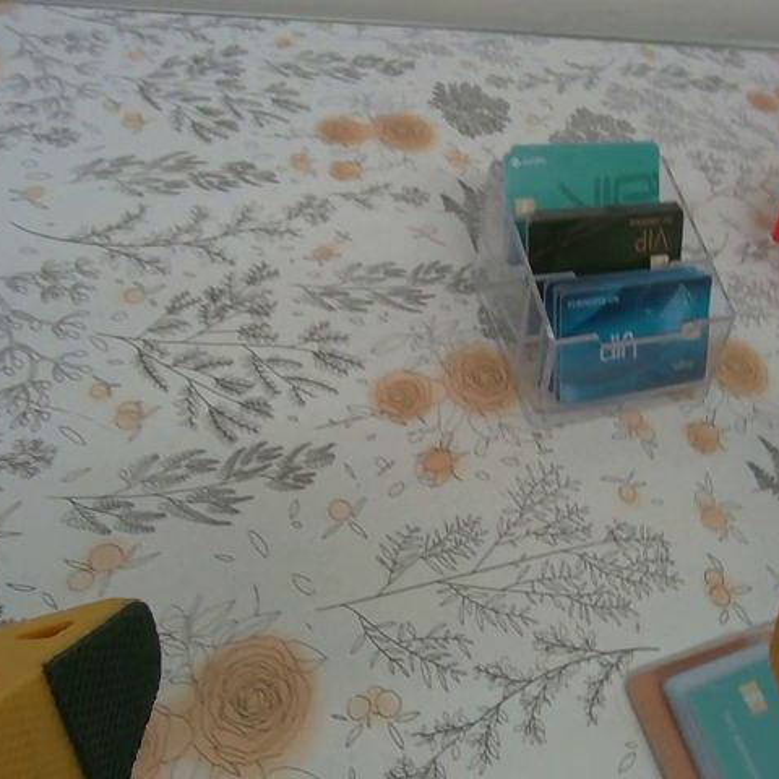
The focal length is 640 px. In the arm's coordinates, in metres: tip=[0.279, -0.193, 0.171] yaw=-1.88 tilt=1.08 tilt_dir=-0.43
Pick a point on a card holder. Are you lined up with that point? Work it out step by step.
Card holder: at (512, 292)
Spot straight below the gripper: (371, 755)
Error right in the picture ≈ 0.052 m
Error up in the picture ≈ 0.194 m
Picture right, in the arm's axes = (cos(yaw), sin(yaw)) = (cos(-1.88), sin(-1.88)) = (-0.304, -0.953)
Picture up, in the arm's axes = (-sin(yaw), cos(yaw)) = (0.953, -0.304)
Move = error right · picture right + error up · picture up = 0.052 · (-0.304, -0.953) + 0.194 · (0.953, -0.304) = (0.169, -0.109) m
Target = tip + move = (0.279, -0.193) + (0.169, -0.109) = (0.448, -0.302) m
Distance to move = √(0.169² + (-0.109)²) = 0.201 m
Lined up (within 0.02 m)? 0.201 ≥ 0.02, so no
